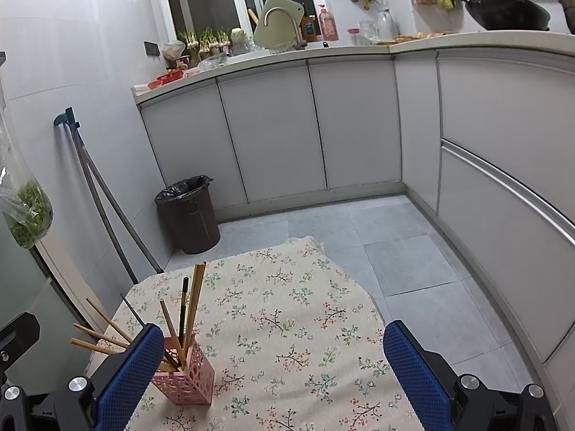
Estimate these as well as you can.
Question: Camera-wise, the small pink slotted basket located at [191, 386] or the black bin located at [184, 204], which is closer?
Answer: The small pink slotted basket is nearer the lens.

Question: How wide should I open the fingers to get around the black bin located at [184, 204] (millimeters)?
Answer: It measures about 230 millimeters.

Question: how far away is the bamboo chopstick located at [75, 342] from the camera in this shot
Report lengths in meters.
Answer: Close to 0.259 meters.

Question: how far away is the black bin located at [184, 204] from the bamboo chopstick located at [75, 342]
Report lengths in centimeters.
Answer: They're about 92.6 centimeters apart.

